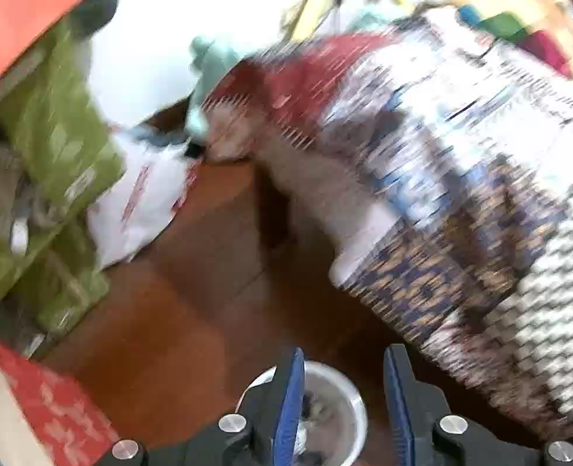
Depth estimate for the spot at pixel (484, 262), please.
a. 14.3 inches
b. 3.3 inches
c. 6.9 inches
a. 14.3 inches
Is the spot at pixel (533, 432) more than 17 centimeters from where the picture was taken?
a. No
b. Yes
b. Yes
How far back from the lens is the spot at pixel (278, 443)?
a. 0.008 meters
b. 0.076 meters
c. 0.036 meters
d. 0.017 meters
b. 0.076 meters
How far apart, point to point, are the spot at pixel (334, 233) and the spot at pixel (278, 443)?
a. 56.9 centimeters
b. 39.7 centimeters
b. 39.7 centimeters
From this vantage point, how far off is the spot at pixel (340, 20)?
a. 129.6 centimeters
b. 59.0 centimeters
a. 129.6 centimeters
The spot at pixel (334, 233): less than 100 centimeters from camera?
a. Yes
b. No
a. Yes
